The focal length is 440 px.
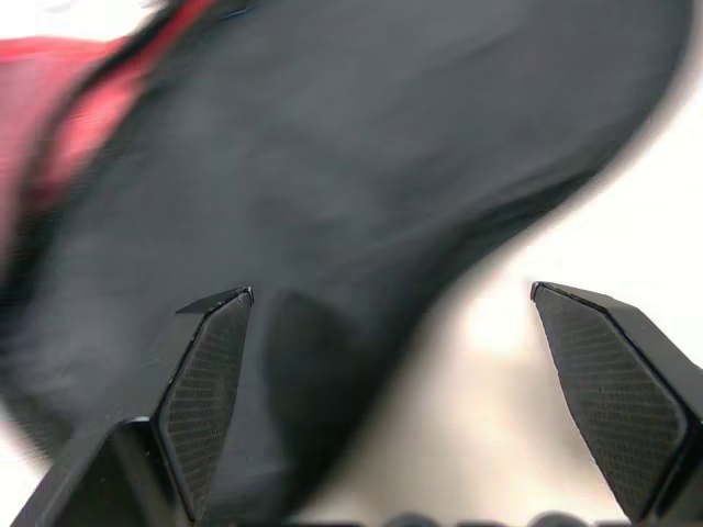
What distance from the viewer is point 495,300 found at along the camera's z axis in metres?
0.117

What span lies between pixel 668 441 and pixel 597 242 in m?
0.072

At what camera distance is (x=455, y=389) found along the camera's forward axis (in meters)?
0.110

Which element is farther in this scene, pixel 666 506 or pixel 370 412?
pixel 370 412

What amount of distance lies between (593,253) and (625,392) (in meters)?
0.059

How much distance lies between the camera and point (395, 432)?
4.23 inches

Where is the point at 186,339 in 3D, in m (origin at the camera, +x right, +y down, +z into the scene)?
(-0.026, 0.013, 0.071)

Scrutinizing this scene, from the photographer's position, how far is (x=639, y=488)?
0.217ft

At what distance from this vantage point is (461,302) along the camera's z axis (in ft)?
0.388

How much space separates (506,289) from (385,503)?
0.063 m

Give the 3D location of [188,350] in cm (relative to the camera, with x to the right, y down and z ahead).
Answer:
(-2.5, 1.4, 6.9)

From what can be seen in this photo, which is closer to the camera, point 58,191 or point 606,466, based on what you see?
point 606,466

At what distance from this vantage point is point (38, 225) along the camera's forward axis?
0.470 feet

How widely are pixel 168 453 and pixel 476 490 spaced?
0.071 m

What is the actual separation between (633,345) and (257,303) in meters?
0.085

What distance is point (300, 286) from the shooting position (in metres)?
0.116

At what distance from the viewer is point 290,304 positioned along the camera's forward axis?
0.376ft

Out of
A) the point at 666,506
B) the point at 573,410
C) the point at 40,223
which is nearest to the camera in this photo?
the point at 666,506

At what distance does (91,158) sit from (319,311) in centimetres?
10.5

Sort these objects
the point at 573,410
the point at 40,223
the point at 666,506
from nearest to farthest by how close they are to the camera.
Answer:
the point at 666,506 → the point at 573,410 → the point at 40,223

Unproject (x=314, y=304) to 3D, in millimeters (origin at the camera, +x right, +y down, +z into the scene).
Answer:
(-8, 11, 113)

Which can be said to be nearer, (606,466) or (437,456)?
(606,466)

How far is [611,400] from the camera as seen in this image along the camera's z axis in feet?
0.242
